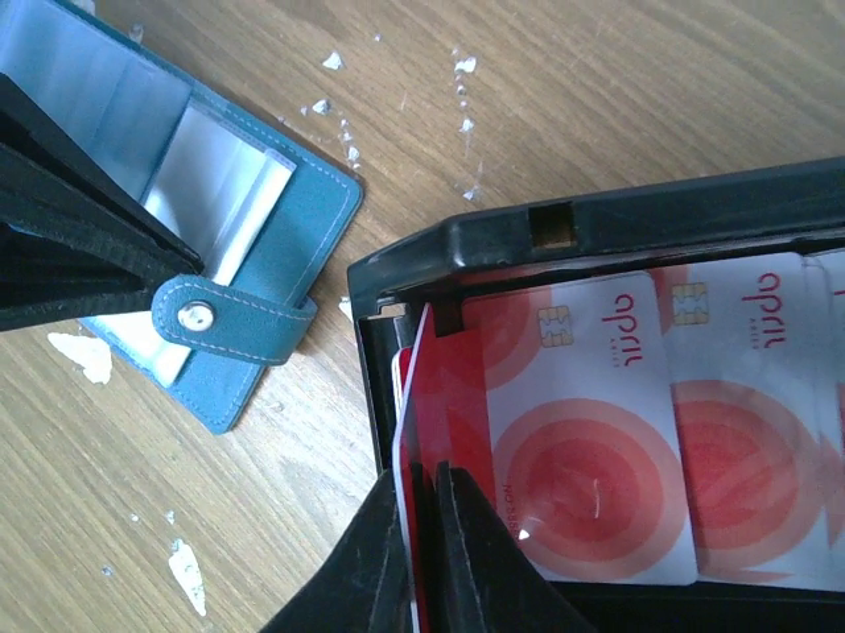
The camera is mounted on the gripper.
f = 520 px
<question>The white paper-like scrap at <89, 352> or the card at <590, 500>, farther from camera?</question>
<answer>The white paper-like scrap is the farther one.</answer>
